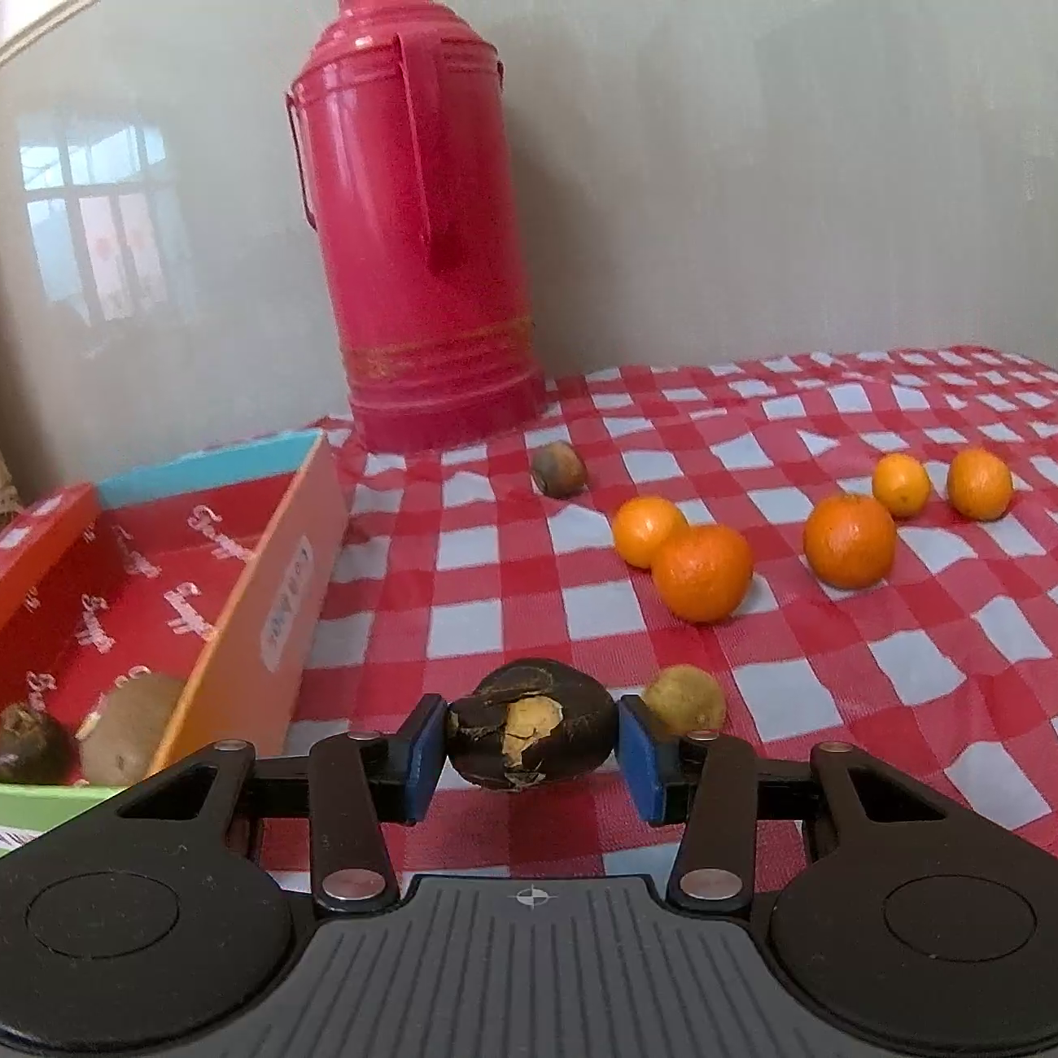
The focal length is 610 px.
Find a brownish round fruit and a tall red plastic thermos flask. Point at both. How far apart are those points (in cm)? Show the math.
Brownish round fruit: pixel (559, 470), depth ≈ 31.9 cm
Tall red plastic thermos flask: pixel (414, 229), depth ≈ 33.0 cm
Gap in the image plane ≈ 17.9 cm
Depth gap = 33.0 − 31.9 = 1.1 cm
Total distance = √(gap in the image plane² + depth gap²) = √(17.9² + 1.1²) = 17.9 cm
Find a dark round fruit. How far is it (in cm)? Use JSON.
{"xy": [28, 745], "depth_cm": 17.1}
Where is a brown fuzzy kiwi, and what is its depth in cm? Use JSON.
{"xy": [125, 737], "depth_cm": 15.3}
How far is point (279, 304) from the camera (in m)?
0.48
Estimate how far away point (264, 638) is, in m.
0.20
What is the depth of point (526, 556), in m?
0.29
